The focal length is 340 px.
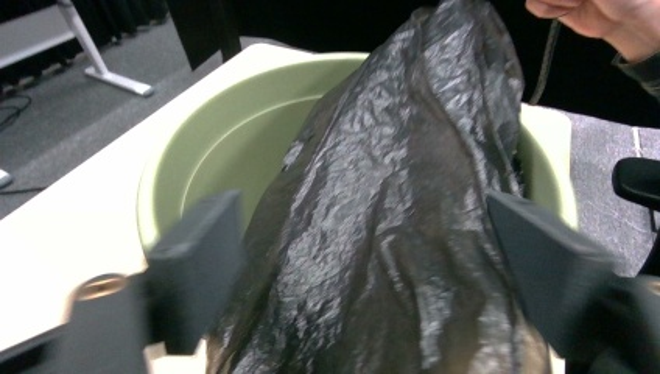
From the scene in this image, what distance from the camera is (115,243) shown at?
377 millimetres

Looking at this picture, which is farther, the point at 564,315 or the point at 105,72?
the point at 105,72

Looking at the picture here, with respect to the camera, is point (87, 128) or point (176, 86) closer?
point (87, 128)

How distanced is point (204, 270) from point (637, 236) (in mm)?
1509

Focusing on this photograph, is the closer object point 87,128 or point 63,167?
point 63,167

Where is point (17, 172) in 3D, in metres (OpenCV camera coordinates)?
(-1.317, -0.064, 1.415)

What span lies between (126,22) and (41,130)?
3.295ft

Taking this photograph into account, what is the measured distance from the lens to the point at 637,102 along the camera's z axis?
45.18 inches

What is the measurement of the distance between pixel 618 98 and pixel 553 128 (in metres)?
0.974

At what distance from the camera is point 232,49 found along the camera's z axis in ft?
5.637

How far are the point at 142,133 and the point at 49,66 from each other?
210.7 cm

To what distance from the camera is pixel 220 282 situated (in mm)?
81

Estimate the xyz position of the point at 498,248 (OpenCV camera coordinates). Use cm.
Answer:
(4.7, 1.7, 9.4)

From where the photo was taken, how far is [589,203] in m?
1.224

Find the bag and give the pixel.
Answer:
(389, 225)

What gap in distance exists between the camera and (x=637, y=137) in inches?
57.17

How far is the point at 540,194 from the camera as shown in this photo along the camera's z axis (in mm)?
173

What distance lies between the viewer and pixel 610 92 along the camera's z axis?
1.165 m
